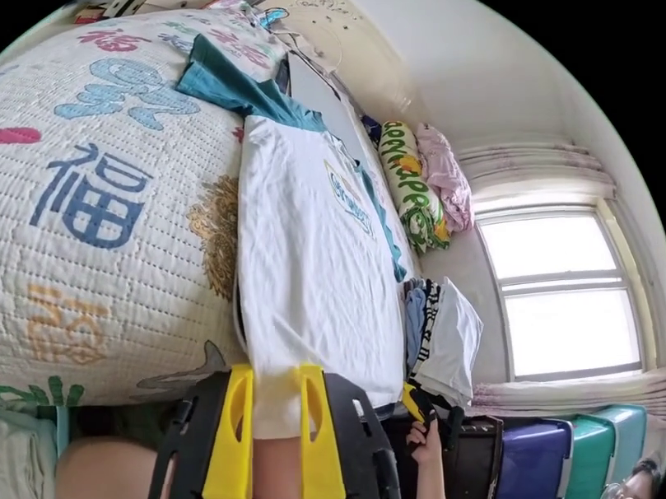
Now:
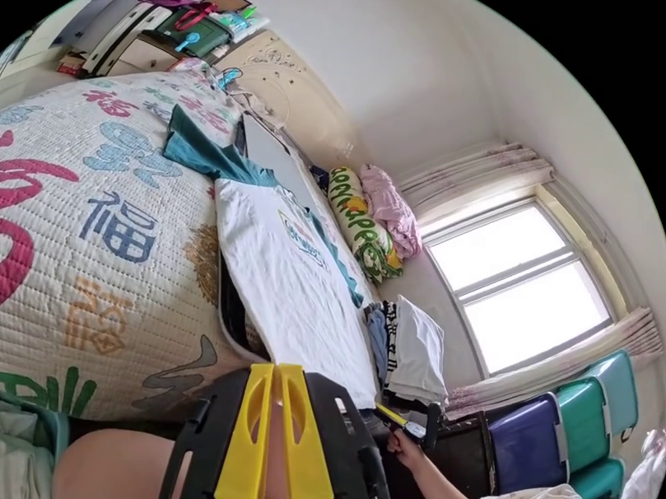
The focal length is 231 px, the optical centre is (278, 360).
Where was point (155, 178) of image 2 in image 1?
[159, 117]
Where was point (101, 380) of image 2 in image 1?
[88, 384]
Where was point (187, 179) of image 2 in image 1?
[206, 117]
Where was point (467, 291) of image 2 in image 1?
[511, 283]
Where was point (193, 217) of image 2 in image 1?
[209, 167]
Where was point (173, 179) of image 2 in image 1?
[185, 117]
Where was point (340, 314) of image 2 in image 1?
[381, 293]
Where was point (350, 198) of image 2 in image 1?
[403, 155]
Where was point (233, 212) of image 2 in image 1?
[264, 159]
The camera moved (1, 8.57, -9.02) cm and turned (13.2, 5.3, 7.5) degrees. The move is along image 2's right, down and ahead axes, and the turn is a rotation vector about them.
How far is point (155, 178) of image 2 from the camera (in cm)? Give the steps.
In image 1: (159, 117)
Lens distortion: too large to triangulate
Depth ≈ 33.0 cm
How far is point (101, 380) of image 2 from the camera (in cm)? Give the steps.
In image 1: (88, 384)
Lens distortion: too large to triangulate
Depth ≈ 29.2 cm
